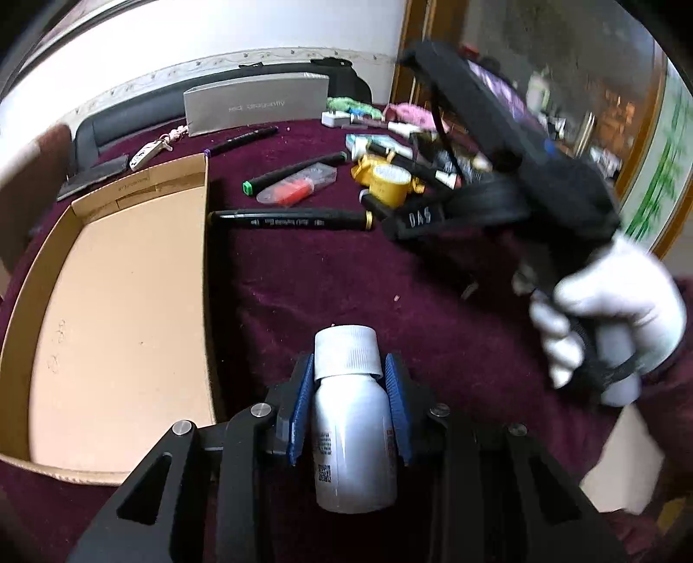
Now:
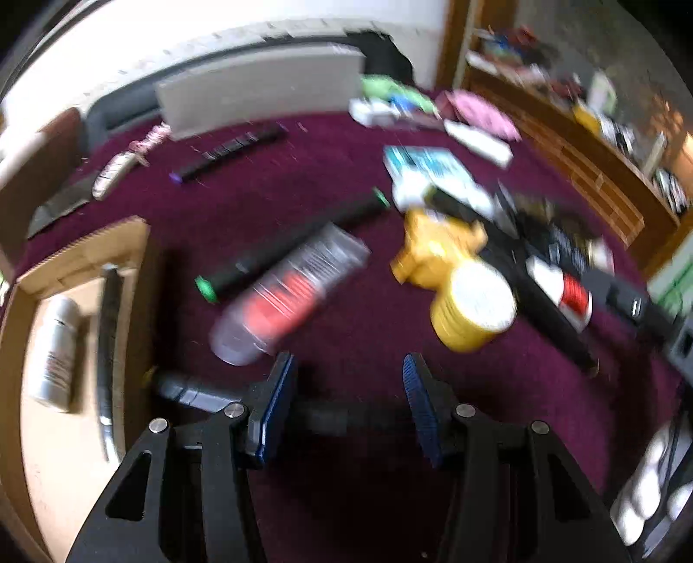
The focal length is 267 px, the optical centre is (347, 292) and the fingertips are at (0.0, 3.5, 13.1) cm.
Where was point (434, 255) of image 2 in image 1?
[370, 164]
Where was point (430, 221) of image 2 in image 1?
[370, 156]
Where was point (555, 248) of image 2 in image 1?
[449, 165]
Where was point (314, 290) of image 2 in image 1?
[308, 183]
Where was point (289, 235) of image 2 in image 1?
[292, 166]
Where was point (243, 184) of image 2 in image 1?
[254, 153]
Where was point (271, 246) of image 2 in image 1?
[281, 170]
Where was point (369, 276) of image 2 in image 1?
[335, 186]
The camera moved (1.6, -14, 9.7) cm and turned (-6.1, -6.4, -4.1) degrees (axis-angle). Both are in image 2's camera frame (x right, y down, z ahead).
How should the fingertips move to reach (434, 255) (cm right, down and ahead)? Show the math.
In image 1: (370, 164)
Lens distortion: too large to triangulate
Estimated depth ≈ 14.5 cm
Right of the camera ≈ 5.0 cm
Down from the camera ≈ -2.1 cm
Offset = (right, down, depth) - fingertips = (5.0, -2.1, 14.5) - (0.0, 3.5, 13.1) = (5.0, -5.6, 1.4) cm
If I closed now, would that point be between the fingertips? no
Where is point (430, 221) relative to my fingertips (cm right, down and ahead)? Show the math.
In image 1: (370, 156)
Lens distortion: too large to triangulate
Estimated depth ≈ 16.2 cm
Right of the camera ≈ 5.4 cm
Down from the camera ≈ -4.6 cm
Offset = (right, down, depth) - fingertips = (5.4, -4.6, 16.2) - (0.0, 3.5, 13.1) = (5.4, -8.1, 3.1) cm
If I closed now, would that point be between the fingertips? no
